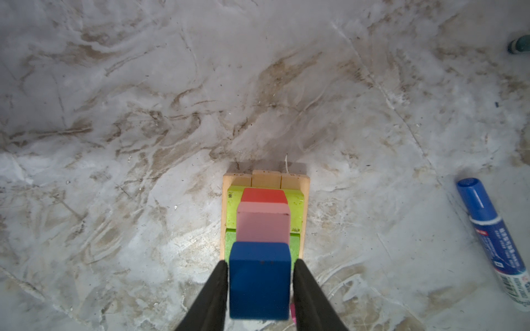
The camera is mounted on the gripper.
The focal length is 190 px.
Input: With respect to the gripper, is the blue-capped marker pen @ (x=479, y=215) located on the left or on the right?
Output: right
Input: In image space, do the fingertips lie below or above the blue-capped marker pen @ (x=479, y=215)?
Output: below
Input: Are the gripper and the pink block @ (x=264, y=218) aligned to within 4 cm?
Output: yes
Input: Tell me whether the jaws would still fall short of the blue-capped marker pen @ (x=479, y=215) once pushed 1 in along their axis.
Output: yes
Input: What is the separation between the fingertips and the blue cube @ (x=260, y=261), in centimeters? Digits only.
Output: 1.3
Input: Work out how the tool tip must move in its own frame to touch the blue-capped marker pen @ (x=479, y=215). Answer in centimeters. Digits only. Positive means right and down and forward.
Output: [19.0, 2.1, 6.1]
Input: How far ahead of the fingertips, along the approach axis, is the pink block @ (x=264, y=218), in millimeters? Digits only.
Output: 15
